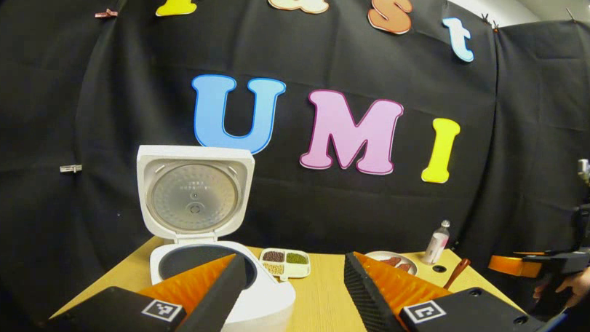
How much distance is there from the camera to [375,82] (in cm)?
74.5

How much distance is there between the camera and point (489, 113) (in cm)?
80.2

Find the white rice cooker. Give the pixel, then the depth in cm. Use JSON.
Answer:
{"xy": [256, 309], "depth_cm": 28.2}

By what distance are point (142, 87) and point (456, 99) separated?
1.252m

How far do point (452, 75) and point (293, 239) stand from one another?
1.005m

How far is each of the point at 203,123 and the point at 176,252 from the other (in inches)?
19.14

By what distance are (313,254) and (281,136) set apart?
1.564 ft

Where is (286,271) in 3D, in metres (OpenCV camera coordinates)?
(-0.023, 0.366, 0.646)

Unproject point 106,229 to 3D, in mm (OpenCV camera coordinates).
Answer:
(-835, 343, 750)

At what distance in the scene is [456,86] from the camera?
2.491ft

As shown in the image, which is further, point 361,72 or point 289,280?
point 361,72

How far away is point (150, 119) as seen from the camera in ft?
2.330

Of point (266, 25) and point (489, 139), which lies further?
point (489, 139)

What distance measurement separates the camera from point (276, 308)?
292 millimetres

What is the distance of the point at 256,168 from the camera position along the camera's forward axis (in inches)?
30.78

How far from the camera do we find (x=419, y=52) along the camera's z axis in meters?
0.725

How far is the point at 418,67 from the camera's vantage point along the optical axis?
73.8 cm
